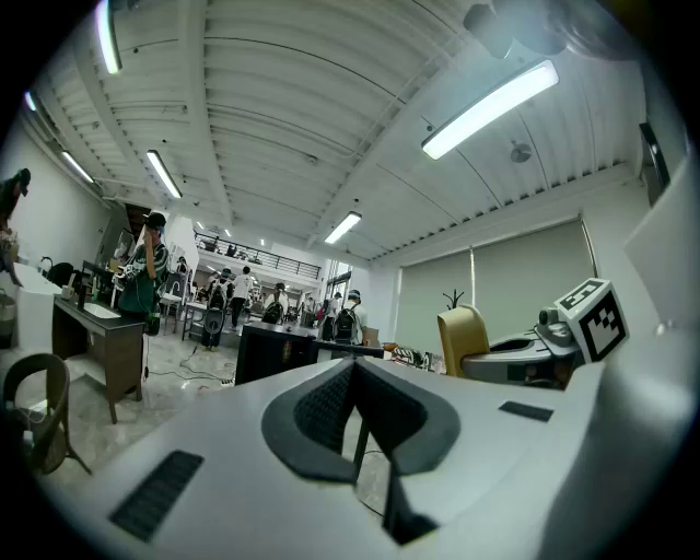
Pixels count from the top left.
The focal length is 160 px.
I need to know: is the spot at pixel (443, 174) nearer the camera than the fridge at (278, 350) is?
No.

The container at (464, 339) closer than 0.1 m to the lens?
No.

I'd like the distance from the camera to the spot at pixel (272, 132).
1.29 m.

Need depth of the spot at pixel (307, 242) from the camera.
3.67 m.

I wonder if the spot at pixel (386, 267) is further away from the camera than the spot at pixel (217, 341).
Yes.

Can you tell how far the spot at pixel (419, 292) is from the camera?
3.13 m.

